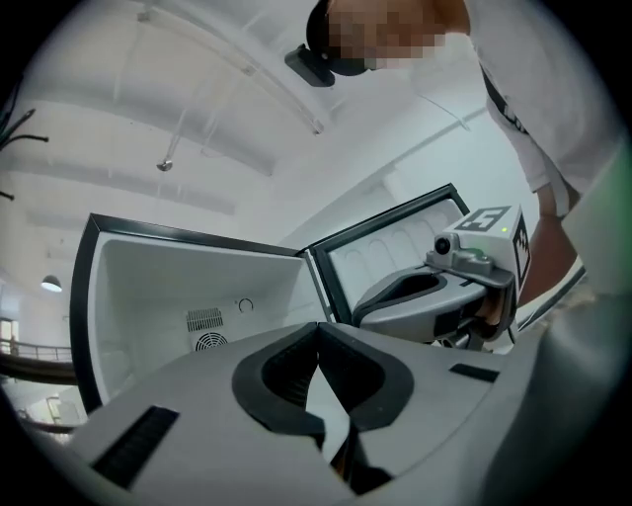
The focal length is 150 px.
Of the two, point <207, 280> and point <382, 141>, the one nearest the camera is point <207, 280>.
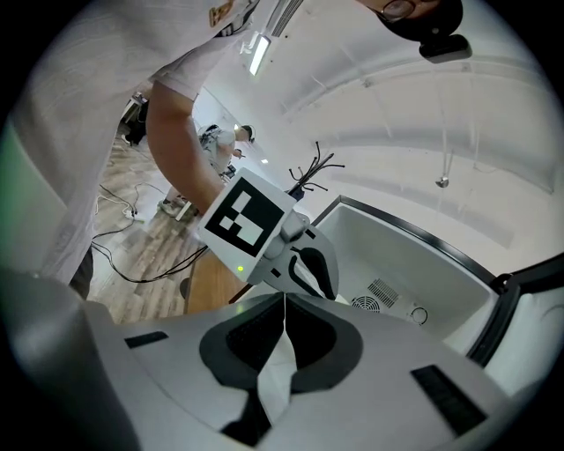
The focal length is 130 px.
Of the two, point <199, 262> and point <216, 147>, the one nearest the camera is point <199, 262>.
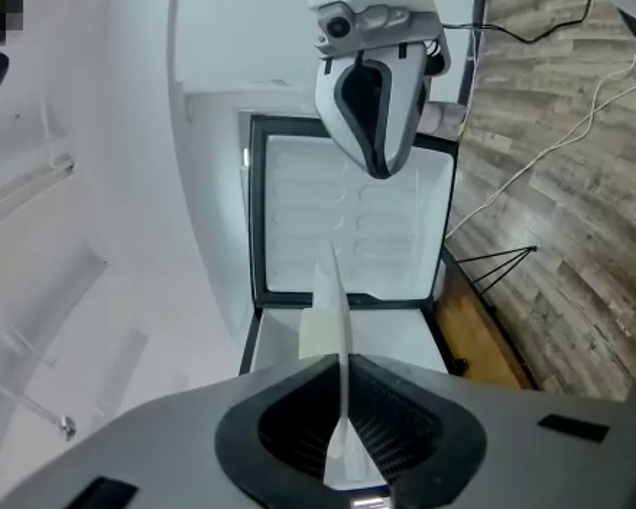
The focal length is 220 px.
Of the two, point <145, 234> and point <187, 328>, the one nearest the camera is point <145, 234>.
